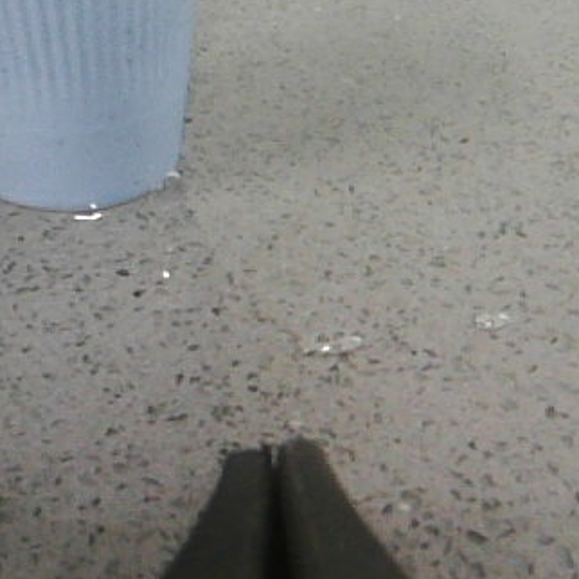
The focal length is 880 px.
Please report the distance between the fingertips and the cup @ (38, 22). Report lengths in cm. 12.0 cm
